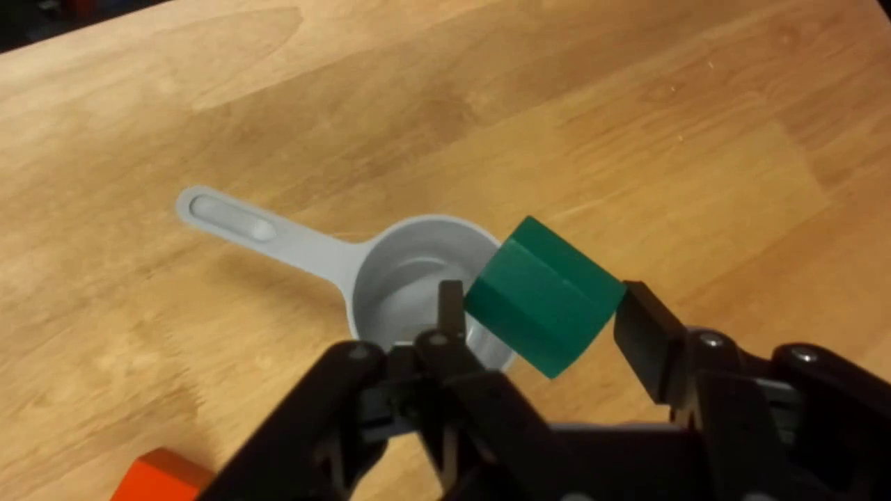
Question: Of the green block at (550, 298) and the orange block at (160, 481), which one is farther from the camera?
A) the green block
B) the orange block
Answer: B

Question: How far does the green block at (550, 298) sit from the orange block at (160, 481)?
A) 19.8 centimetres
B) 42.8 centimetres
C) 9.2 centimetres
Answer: A

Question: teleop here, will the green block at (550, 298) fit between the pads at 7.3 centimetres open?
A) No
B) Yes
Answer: B

